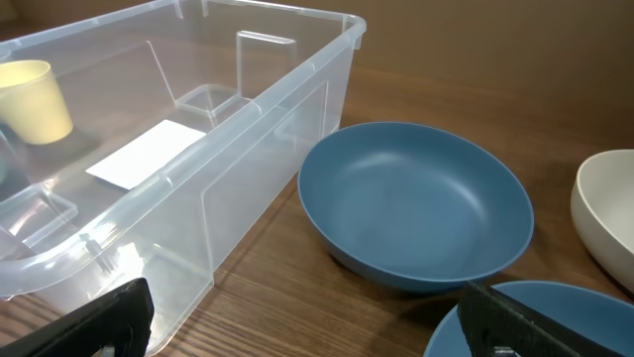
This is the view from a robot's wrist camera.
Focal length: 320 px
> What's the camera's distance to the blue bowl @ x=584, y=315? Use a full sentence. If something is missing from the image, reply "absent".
The distance from the camera to the blue bowl @ x=584, y=315 comes out to 20.6 centimeters.
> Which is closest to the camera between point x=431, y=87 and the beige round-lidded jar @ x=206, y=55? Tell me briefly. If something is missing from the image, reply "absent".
absent
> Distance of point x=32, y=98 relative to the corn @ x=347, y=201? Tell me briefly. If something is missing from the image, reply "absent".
absent
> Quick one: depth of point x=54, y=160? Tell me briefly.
Point x=54, y=160 is at a depth of 34.8 centimeters.
